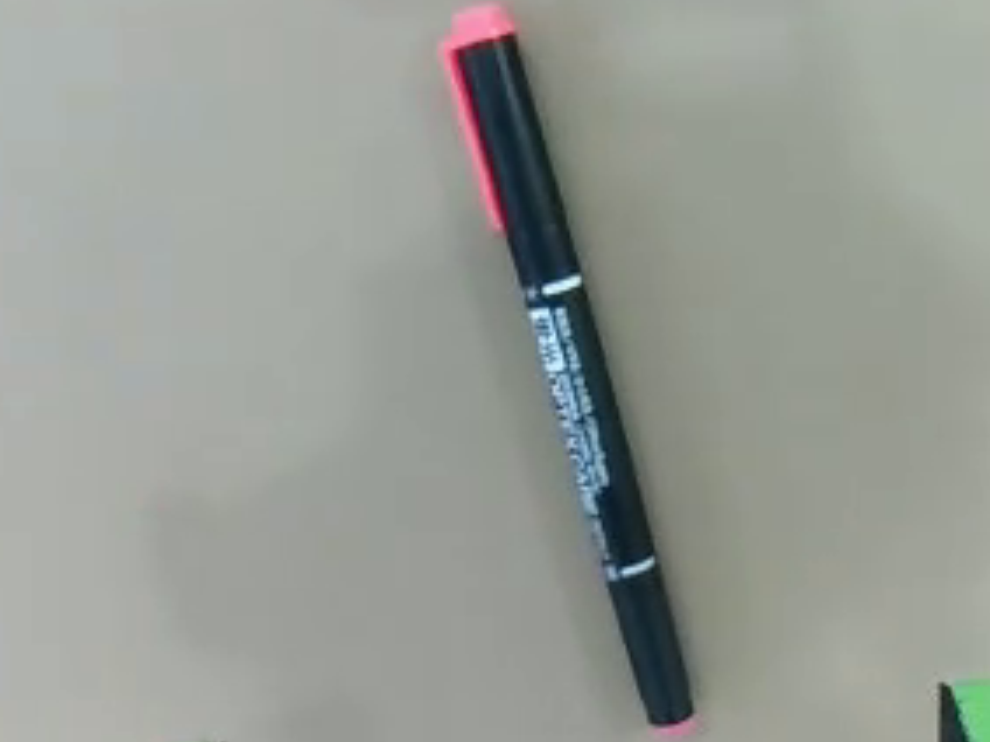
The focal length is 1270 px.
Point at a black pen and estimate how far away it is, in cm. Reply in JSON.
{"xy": [481, 50], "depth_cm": 20.5}
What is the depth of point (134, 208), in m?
0.225
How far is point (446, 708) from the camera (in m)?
0.244
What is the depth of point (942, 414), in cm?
22.4
